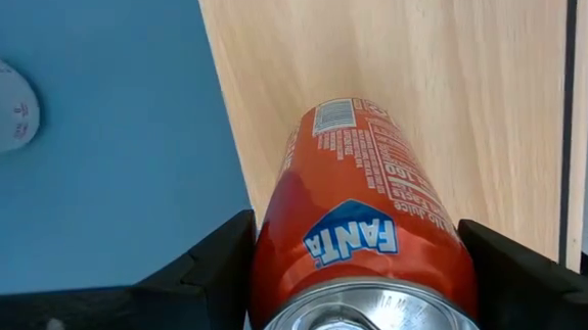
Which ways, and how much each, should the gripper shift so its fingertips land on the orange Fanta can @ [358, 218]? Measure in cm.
left 0.5 centimetres / up 2.1 centimetres / back 2.9 centimetres

